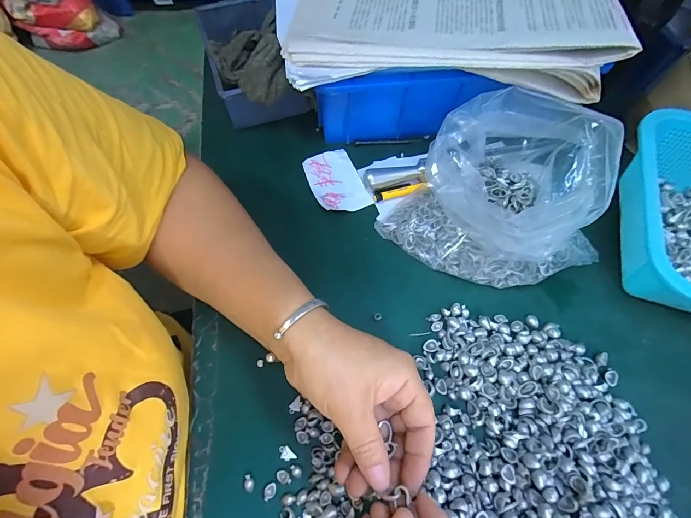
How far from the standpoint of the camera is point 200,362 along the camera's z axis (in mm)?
289

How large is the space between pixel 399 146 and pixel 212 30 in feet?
0.870

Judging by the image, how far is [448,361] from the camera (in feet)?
0.959

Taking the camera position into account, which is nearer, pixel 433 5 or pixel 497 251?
pixel 497 251

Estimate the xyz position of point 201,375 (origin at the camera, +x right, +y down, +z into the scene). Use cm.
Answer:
(-11.7, 9.5, 28.5)

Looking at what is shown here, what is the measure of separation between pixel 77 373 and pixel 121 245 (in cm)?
8.4

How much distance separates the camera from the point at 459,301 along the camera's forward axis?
31.6 centimetres

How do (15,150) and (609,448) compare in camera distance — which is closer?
(15,150)

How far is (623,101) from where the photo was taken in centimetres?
43.4

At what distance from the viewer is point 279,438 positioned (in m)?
0.267

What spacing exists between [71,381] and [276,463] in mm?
155

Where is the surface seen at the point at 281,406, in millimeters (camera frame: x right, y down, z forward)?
(-50, 116, 275)

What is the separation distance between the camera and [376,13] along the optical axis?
0.315 metres

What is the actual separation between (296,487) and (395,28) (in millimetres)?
376

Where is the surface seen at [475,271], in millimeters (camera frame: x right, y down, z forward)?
(118, 12, 317)

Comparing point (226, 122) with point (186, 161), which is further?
point (226, 122)

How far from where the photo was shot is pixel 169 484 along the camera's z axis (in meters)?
0.215

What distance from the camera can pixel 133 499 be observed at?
19.4 centimetres

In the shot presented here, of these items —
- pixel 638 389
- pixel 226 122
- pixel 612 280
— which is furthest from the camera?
pixel 226 122

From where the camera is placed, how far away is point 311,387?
0.212 meters

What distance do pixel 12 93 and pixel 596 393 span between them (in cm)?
40.8

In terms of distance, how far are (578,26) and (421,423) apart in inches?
12.65

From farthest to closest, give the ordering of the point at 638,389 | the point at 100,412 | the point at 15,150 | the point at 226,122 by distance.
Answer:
the point at 226,122 → the point at 638,389 → the point at 100,412 → the point at 15,150
